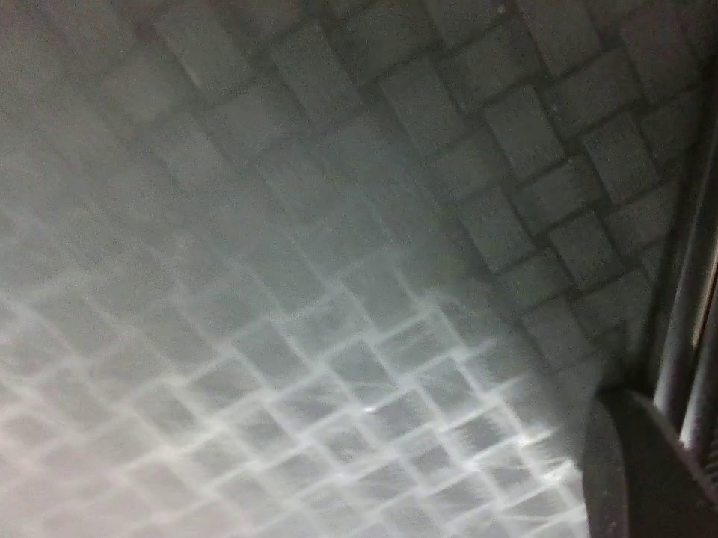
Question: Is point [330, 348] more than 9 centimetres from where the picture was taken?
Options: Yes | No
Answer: Yes

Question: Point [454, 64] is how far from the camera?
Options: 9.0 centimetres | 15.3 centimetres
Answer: 9.0 centimetres

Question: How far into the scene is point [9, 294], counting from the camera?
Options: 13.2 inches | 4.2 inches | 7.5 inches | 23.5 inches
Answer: 4.2 inches

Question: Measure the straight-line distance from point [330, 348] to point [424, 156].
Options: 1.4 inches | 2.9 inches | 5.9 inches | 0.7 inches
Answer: 1.4 inches

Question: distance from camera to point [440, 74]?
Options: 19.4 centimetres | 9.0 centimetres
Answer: 9.0 centimetres

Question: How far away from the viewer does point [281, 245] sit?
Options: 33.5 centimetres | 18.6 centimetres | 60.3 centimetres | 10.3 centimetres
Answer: 10.3 centimetres

